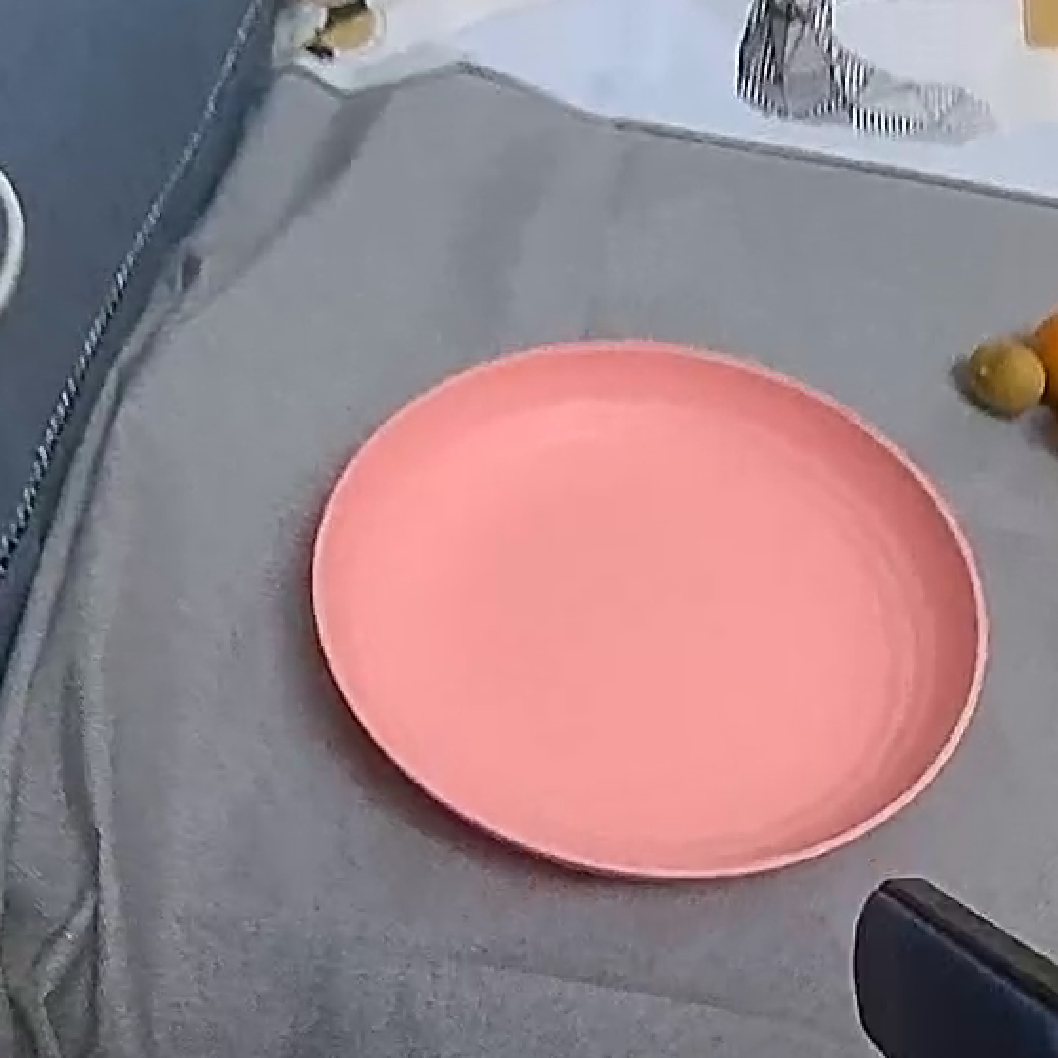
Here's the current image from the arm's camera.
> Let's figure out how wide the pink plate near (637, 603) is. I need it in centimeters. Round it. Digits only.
20
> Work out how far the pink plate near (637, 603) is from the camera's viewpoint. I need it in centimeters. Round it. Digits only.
43
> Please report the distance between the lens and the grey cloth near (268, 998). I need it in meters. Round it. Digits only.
0.35
